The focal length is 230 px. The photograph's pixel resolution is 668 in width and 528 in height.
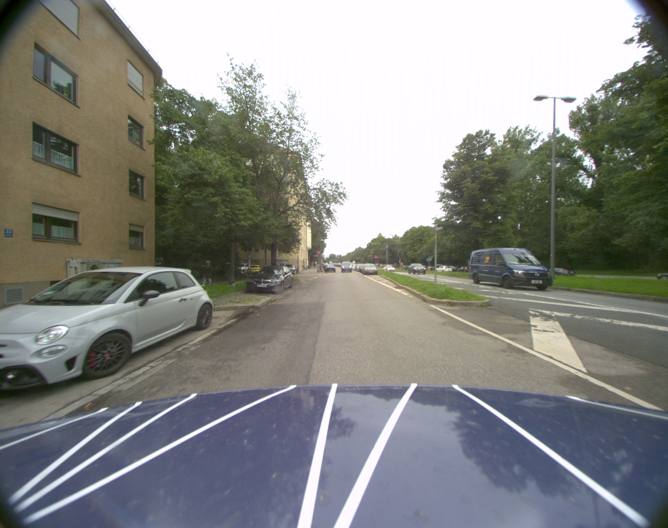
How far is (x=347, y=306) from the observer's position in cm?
873

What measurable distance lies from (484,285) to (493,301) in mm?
8157

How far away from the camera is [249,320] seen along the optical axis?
725cm

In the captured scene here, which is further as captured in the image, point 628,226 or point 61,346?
point 628,226

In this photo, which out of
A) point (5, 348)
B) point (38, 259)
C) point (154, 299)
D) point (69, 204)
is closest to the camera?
point (5, 348)

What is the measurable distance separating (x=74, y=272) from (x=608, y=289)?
77.1 feet

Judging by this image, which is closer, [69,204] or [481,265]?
[69,204]

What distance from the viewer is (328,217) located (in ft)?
73.2

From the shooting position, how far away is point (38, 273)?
322 inches

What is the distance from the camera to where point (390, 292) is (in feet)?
39.9

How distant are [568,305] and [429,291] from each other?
4636 millimetres

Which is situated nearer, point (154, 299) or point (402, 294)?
point (154, 299)

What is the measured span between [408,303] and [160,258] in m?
21.5

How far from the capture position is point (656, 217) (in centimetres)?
2653

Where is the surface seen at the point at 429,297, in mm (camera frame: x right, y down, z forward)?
(3571, 1180, 8908)

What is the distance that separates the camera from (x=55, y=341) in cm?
282

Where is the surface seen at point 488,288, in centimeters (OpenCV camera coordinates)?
(942, 132, 1439)

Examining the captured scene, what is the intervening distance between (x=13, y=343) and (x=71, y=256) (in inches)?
372

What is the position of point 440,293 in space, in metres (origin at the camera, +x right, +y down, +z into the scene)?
(3.81, 0.96, 8.49)

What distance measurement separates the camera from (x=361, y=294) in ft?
38.6

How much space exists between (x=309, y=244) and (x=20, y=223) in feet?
209

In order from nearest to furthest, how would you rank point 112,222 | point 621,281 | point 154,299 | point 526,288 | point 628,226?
1. point 154,299
2. point 112,222
3. point 526,288
4. point 621,281
5. point 628,226

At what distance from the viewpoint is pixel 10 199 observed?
292 inches
